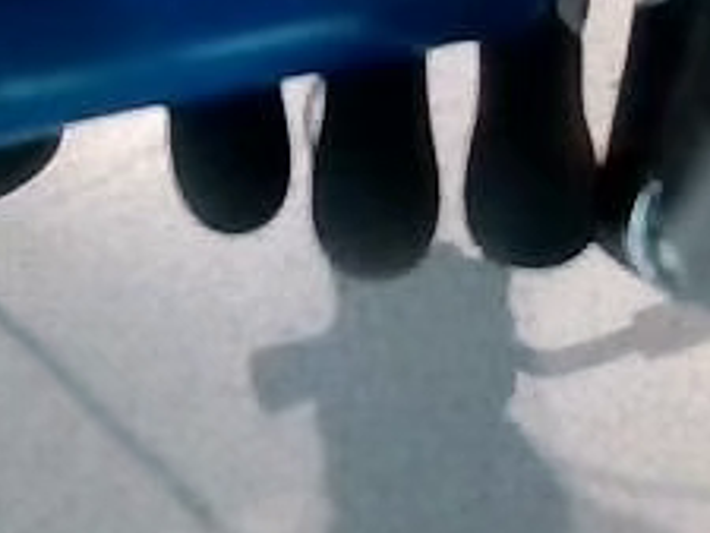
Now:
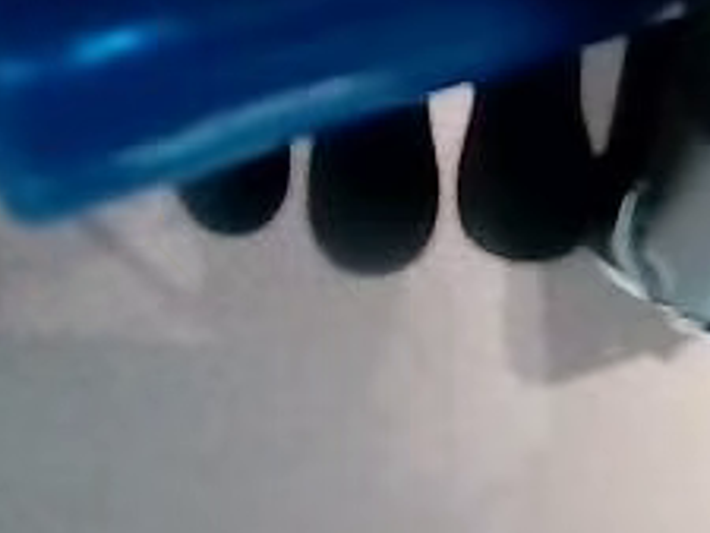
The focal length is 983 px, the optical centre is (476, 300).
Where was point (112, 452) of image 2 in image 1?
out of view
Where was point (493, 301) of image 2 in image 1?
out of view
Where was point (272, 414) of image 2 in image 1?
out of view
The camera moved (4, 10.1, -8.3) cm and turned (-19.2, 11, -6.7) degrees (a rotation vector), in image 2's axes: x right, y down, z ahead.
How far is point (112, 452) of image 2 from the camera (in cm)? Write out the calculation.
In image 1: out of view, so can't triangulate
Estimated depth ≈ 58.5 cm
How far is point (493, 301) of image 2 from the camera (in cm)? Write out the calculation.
In image 1: out of view, so can't triangulate
Estimated depth ≈ 65.7 cm
